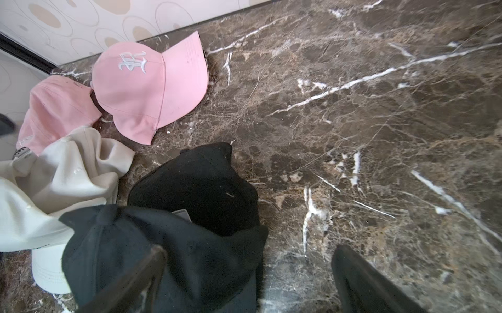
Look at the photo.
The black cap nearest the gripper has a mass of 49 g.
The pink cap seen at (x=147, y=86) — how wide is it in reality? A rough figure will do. 181 millimetres
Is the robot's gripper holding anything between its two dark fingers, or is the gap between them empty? The gap between the gripper's fingers is empty.
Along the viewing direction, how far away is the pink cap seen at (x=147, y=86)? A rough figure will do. 299 millimetres
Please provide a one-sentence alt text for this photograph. Pink, white and black caps lie grouped on the left side of a brown marble-patterned surface with white veins.
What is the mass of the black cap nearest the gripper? 49 g
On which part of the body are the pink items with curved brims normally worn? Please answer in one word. Head
